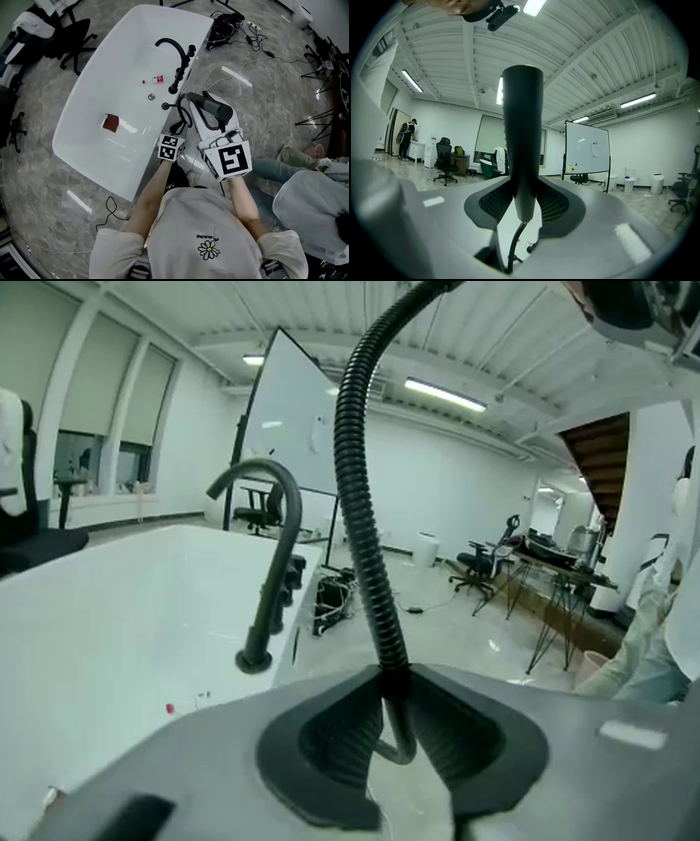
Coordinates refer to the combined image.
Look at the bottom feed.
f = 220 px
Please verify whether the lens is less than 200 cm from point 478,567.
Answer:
No
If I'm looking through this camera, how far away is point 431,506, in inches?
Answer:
154.8 in from the camera.
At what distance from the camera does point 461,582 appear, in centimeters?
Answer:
Maybe 297.0 cm.
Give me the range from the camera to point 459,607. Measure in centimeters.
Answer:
It's roughly 210.9 cm from the lens.
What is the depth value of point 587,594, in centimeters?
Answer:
199.9 cm or so.
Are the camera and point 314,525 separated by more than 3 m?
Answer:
Yes
